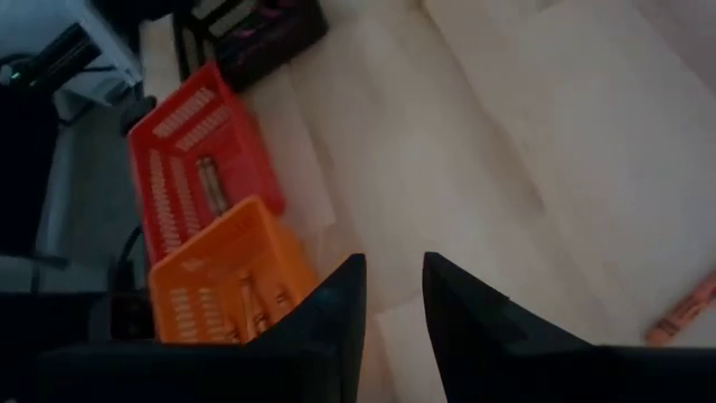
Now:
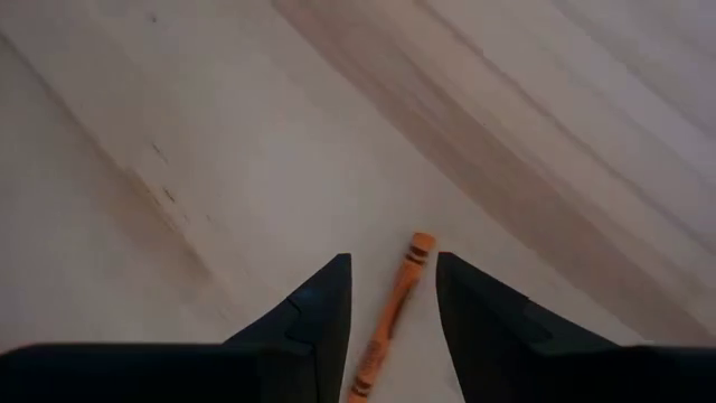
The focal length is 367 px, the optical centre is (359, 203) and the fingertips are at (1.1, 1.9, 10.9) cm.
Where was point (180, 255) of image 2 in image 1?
[524, 193]
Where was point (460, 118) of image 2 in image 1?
out of view
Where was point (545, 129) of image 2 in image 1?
out of view
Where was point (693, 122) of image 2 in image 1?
out of view
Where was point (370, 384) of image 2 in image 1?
[680, 326]
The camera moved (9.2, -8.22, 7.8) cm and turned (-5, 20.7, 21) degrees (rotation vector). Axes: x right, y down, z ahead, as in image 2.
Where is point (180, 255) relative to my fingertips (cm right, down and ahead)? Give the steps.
Same point in image 1: (524, 193)
Lens distortion: small
Without the rotation = (524, 193) rotated by (5, -20.7, -21) degrees = (366, 132)
Disparity in x = 366 - 180 = 186 px
Pixels from centre = 366 - 359 = 7 px
Depth = (focal length * move right - pixels from centre * move ahead) / disparity = (367 * 9.2 - 7 * 7.8) / 186 = (3376.4 - 54.6) / 186 = 3321.8 / 186 = 17.9 cm
Right of the camera = (x - centre x) * depth / focal length = (180 - 359) * 17.9 / 367 = -8.7 cm
Down from the camera = (y - centre y) * depth / focal length = (255 - 203) * 17.9 / 367 = 2.5 cm
Offset = (right, down, depth) - fingertips = (-8.7, 2.5, 17.9) - (1.1, 1.9, 10.9) = (-9.8, 0.6, 7.0) cm
Between the fingers? no
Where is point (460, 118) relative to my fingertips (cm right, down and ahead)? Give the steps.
Same point in image 1: out of view, so can't triangulate
Depth by eye ≈ 16.9 cm
Right of the camera = (x - centre x) * depth / focal length = (460 - 359) * 16.9 / 367 = 4.7 cm
Down from the camera = (y - centre y) * depth / focal length = (118 - 203) * 16.9 / 367 = -3.9 cm
Offset = (right, down, depth) - fingertips = (4.7, -3.9, 16.9) - (1.1, 1.9, 10.9) = (3.6, -5.8, 6.0) cm
Between the fingers? no
